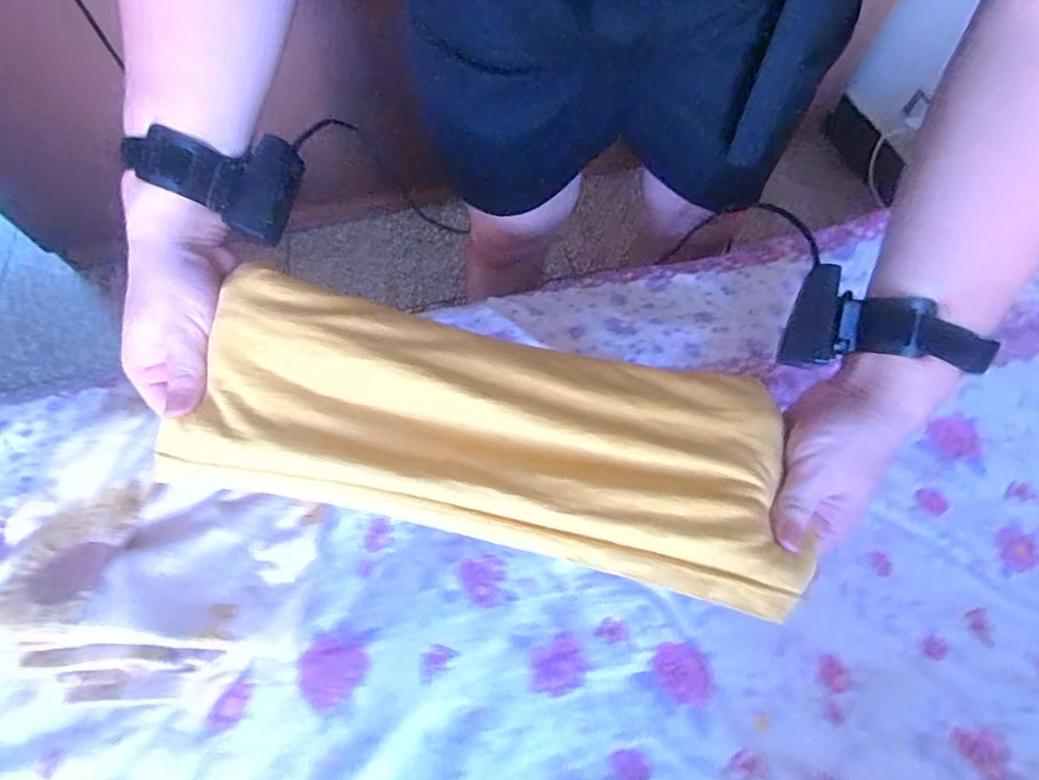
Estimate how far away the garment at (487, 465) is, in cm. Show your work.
Opposite edges: (168, 421), (814, 574)
Real size ≈ 42.1 cm
Apparent size = sqrt((814 - 168)^2 + (574 - 421)^2) = 664 px
Focal length ≈ 510 px
Depth = focal length * real size / apparent size = 510 * 42.1 / 664 = 32.3 cm
